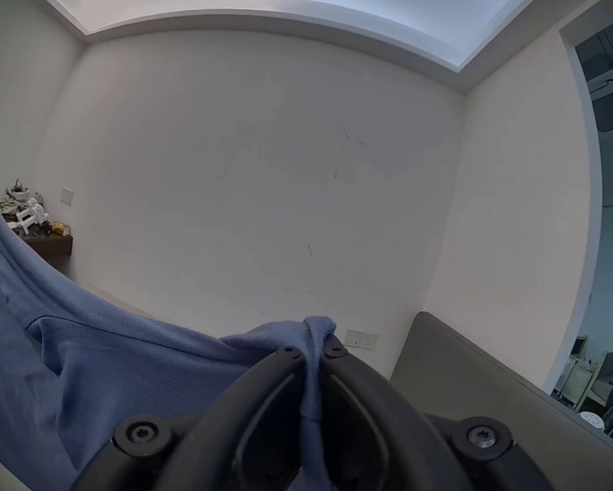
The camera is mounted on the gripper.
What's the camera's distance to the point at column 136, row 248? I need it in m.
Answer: 1.177 m, roughly.
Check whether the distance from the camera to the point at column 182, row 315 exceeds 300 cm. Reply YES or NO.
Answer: NO
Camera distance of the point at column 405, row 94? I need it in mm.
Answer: Close to 1125 mm.
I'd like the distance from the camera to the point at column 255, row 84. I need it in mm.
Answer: I'd estimate 1126 mm.
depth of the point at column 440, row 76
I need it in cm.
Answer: Its depth is about 106.2 cm.
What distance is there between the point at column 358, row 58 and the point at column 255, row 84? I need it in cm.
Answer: Somewhere around 62.5 cm.
